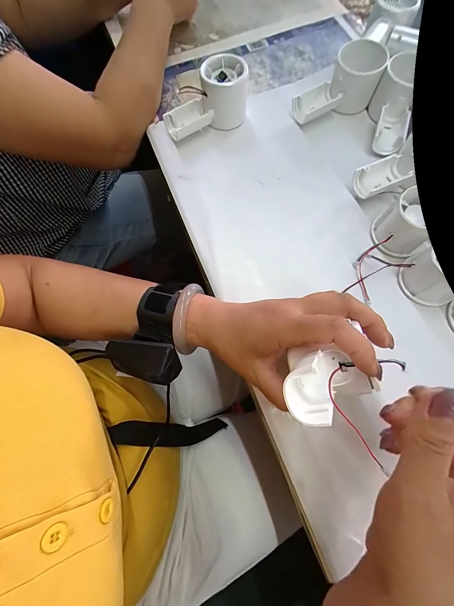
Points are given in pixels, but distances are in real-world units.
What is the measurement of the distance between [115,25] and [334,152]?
18.16 inches

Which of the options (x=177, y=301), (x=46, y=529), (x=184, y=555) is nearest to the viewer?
(x=46, y=529)

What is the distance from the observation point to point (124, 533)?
255mm

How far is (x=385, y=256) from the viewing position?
30.0cm

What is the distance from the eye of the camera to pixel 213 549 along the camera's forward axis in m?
0.32

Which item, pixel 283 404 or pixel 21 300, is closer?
pixel 283 404

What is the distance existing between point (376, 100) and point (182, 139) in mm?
257

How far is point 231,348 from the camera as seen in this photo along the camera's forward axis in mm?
219

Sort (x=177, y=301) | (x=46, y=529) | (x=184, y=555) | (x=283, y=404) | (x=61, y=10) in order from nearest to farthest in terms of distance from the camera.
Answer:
(x=46, y=529) → (x=283, y=404) → (x=177, y=301) → (x=184, y=555) → (x=61, y=10)

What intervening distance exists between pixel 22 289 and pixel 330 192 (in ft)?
1.16

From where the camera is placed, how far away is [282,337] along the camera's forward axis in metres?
0.20

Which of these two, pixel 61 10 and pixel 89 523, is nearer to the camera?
pixel 89 523

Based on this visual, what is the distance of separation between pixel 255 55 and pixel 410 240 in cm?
37.3

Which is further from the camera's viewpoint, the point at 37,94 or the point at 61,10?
the point at 61,10

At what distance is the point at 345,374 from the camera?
0.20m

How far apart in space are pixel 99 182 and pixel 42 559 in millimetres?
549

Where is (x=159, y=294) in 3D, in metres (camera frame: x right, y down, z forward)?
(-0.063, -0.008, 0.252)

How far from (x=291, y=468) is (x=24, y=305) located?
290mm

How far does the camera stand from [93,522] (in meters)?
0.16

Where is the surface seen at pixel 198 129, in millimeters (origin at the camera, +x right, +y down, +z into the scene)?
(-38, -231, 355)

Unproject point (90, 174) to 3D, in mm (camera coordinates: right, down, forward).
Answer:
(-256, -241, 500)

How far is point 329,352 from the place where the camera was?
0.20 meters

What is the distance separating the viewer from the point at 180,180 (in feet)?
1.12
